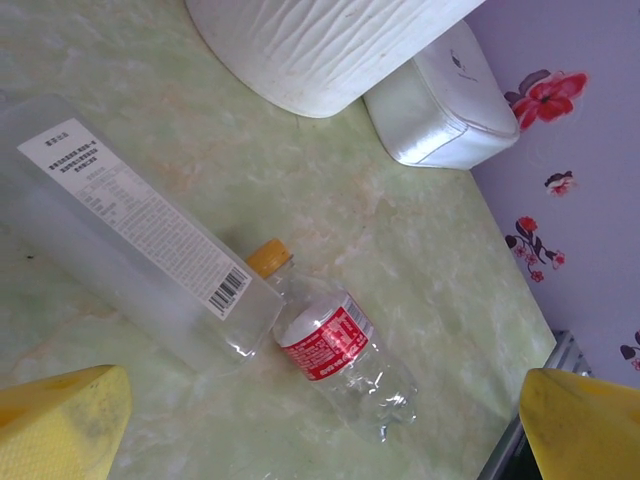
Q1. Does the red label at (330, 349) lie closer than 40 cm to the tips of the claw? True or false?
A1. true

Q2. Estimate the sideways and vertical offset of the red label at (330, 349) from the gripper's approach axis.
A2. right 0.3 cm; down 11.4 cm

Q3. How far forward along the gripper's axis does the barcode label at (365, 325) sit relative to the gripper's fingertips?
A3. 13.9 cm

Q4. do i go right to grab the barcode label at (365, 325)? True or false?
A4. true

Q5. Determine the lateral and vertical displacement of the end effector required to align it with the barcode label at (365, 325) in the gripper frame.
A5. right 2.7 cm; down 11.0 cm

